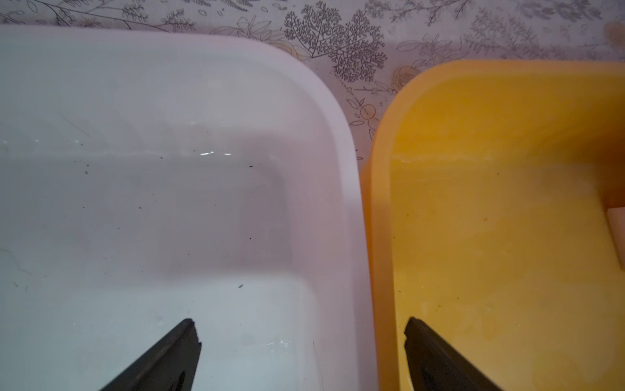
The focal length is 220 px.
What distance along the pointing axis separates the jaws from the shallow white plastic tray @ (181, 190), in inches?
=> 2.8 in
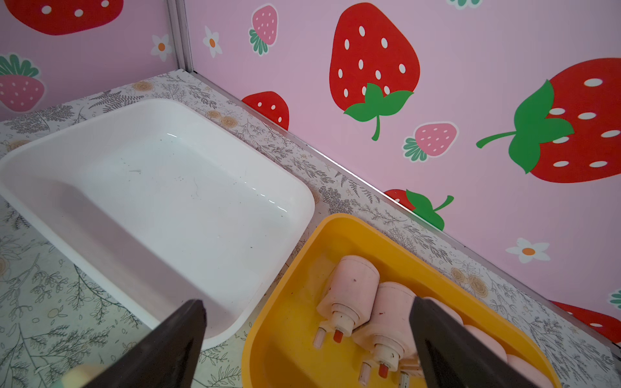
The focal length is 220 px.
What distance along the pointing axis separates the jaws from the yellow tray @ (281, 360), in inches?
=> 3.5 in
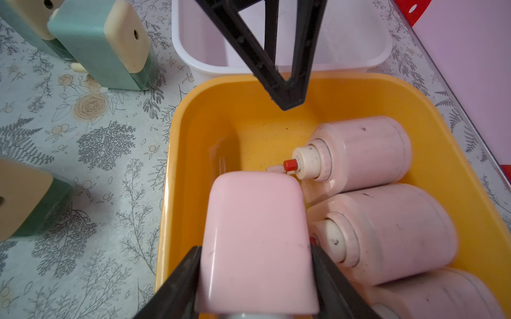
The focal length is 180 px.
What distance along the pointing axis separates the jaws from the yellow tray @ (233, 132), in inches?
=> 5.6 in
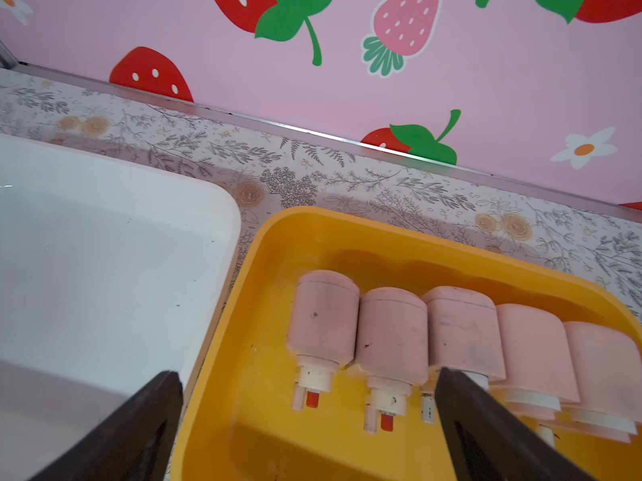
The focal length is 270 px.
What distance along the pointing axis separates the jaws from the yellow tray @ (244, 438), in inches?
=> 3.0 in
